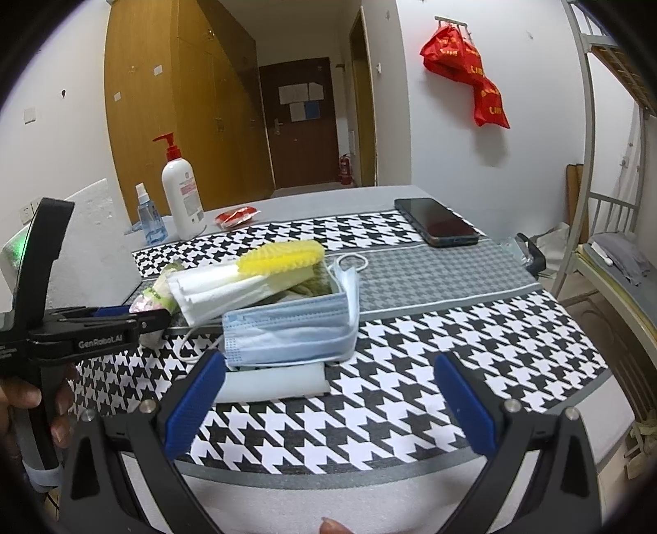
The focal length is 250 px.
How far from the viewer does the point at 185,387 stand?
0.075 m

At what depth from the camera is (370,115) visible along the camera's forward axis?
2.206m

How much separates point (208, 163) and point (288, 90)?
236.1cm

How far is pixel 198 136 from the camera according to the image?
132.1cm

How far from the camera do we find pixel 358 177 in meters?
2.877

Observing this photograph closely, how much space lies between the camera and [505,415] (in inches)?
2.24

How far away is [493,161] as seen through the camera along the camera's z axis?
1.118m

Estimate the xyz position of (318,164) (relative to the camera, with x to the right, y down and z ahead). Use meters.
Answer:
(-0.161, -1.749, 3.546)

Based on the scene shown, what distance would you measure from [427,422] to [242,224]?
40.2 cm

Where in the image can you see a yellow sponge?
[283, 253]

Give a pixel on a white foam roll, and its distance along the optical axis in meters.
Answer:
(273, 384), 0.145 meters

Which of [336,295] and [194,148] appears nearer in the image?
[336,295]

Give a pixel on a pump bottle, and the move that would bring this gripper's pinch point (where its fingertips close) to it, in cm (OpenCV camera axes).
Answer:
(181, 193), offset (-25.0, -18.1, 22.5)

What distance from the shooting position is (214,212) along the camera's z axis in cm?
51.2

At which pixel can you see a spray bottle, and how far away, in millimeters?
(149,218), 397 millimeters

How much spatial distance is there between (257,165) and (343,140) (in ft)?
4.524

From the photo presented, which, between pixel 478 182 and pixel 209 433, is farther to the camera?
pixel 478 182

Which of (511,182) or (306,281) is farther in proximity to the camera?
(511,182)

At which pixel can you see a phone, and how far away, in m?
(435,222), 0.320 m

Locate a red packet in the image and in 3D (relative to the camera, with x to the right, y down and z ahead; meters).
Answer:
[237,216], at (-0.154, -0.107, 0.397)

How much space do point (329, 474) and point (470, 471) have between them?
78mm

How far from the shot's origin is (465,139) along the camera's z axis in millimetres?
1063

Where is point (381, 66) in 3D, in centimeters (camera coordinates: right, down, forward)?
(34.8, -141.2, 119.1)
